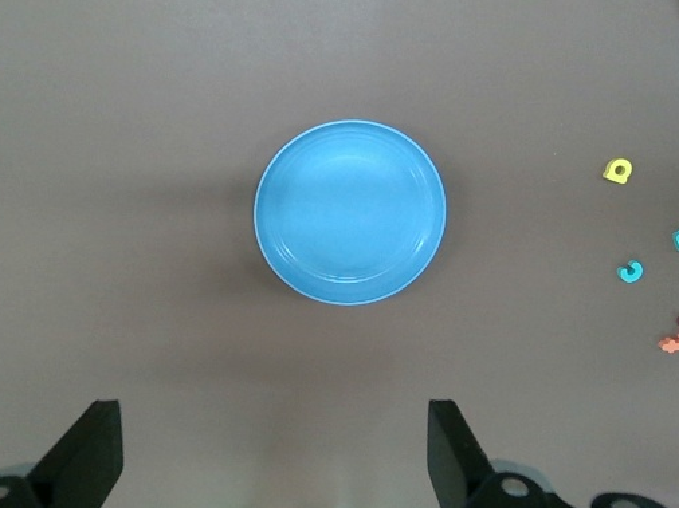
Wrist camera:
- Based on the wrist camera, what up or down move of the end effector aligns it with the blue plate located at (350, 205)?
- up 3.8 centimetres
- Where does the blue plate sit, left or right, with respect to the gripper?
- right
- Moving forward 20 centimetres along where it's aimed, does the hand stay short of the blue plate? (yes/no)
- yes
